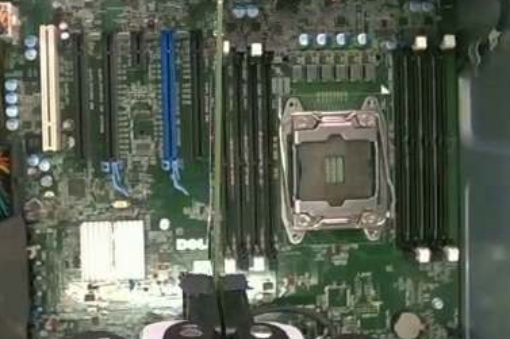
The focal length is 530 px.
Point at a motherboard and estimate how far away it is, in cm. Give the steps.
Position in the image: (272, 188)
Opposite edges: (20, 164), (454, 150)
Size in the image = √((454 − 20)² + (164 − 150)²) = 434 px
Real size ≈ 30.9 cm
Depth = focal length × real size / size in the image = 530 × 30.9 / 434 = 37.7 cm
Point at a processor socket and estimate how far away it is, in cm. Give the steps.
Position in the image: (336, 180)
Opposite edges: (335, 111), (338, 229)
Size in the image = √((338 − 335)² + (229 − 111)²) = 118 px
Real size ≈ 8.3 cm
Depth = focal length × real size / size in the image = 530 × 8.3 / 118 = 37.3 cm
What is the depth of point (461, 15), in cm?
37.3
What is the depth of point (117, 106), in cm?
37.6
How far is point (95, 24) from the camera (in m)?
0.38
